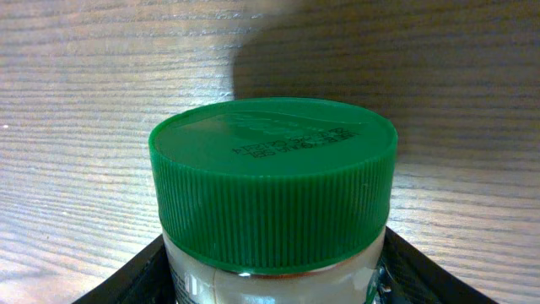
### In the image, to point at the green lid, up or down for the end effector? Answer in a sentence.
Seen from the hand camera, aiming at the green lid calls for a shift up.

